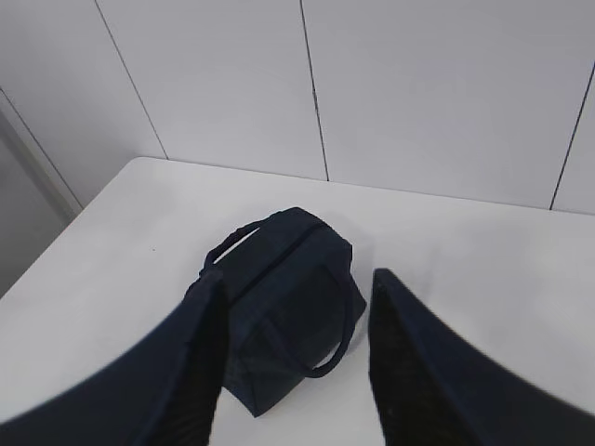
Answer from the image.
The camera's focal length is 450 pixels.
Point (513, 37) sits 60.9 centimetres from the camera.
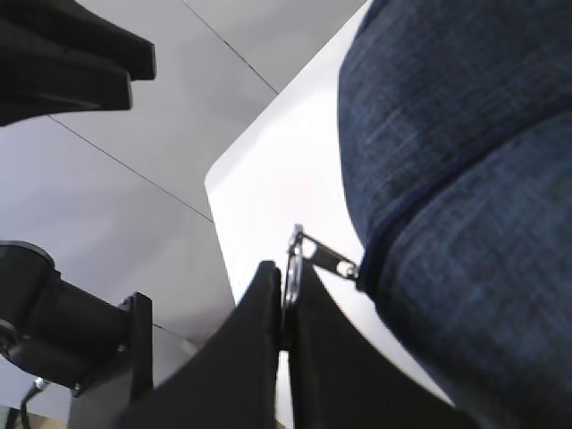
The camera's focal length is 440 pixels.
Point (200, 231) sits 138.6 centimetres from the camera.
